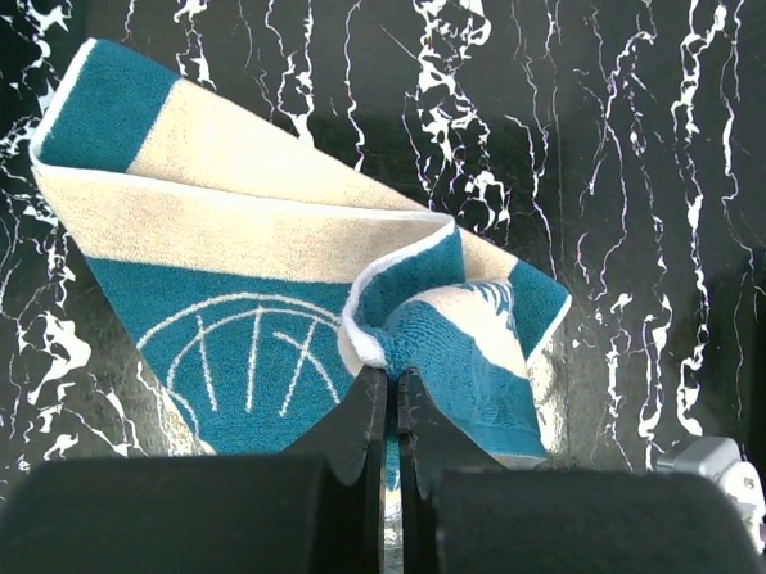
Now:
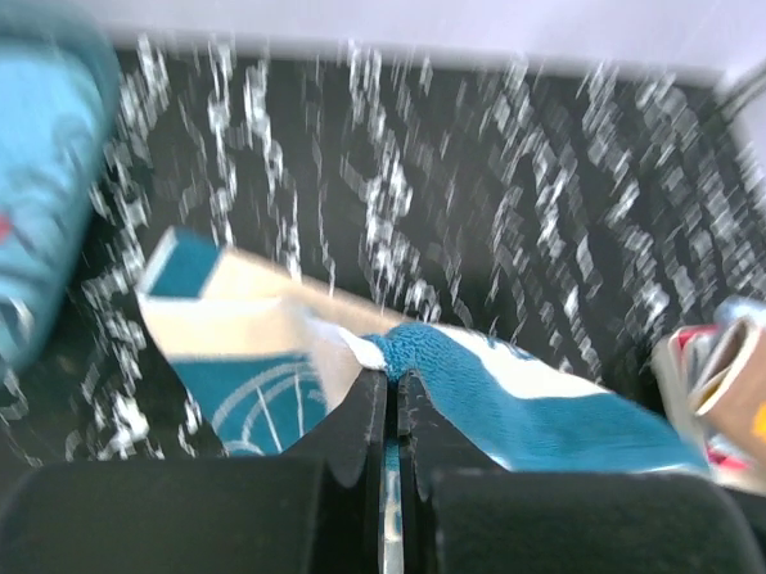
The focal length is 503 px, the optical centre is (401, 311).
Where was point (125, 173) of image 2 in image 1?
out of view
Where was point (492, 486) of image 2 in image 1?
on the gripper
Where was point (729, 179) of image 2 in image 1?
out of view
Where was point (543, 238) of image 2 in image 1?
[681, 101]
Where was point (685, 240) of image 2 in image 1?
out of view
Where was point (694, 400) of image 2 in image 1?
out of view
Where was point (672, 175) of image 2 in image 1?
out of view
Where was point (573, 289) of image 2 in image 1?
[708, 186]
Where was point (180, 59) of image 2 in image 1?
out of view
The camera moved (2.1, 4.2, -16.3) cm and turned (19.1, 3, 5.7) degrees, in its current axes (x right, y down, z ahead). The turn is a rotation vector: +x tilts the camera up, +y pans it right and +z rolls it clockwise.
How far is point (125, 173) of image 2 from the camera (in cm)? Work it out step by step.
Same point in image 1: out of view, so can't triangulate
Depth: about 49.6 cm
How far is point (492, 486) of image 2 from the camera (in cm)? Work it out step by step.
Same point in image 1: it moves with the camera, so can't triangulate
Depth: about 3.3 cm
